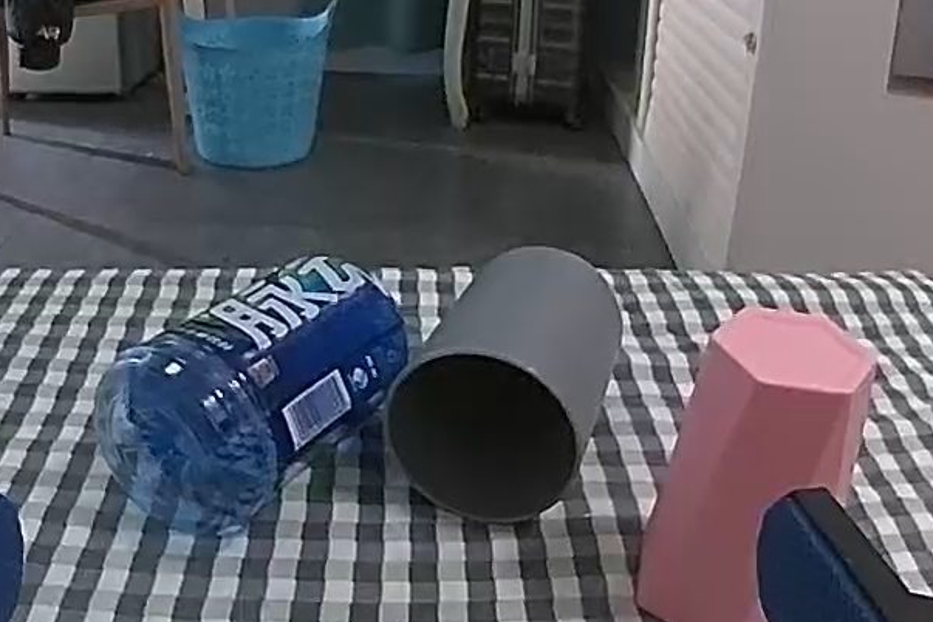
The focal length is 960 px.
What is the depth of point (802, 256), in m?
1.305
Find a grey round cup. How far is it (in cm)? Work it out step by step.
Position in the image: (495, 410)
Edge pixels: (438, 505), (588, 265)
Size in the image = √((588 - 438)² + (505 - 265)²) = 283 px
Physical size ≈ 11.2 cm
Distance from the camera = focal length · physical size / size in the image = 960 · 11.2 / 283 = 38.0 cm
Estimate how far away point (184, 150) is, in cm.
207.5
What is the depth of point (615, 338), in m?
0.373
